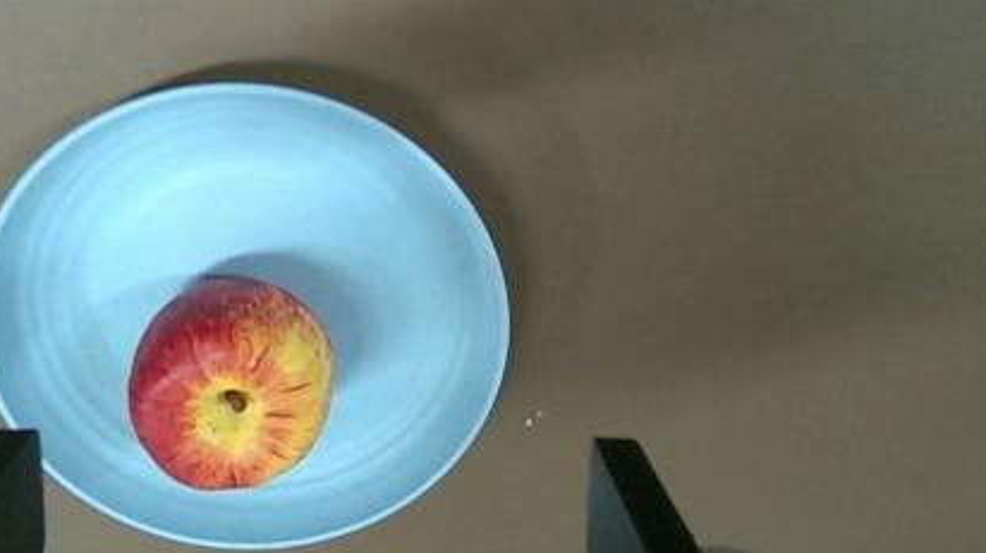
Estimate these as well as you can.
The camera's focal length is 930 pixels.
the apple at (x=233, y=369) breadth: 6.6cm
depth to the blue plate at (x=281, y=185): 34.9cm
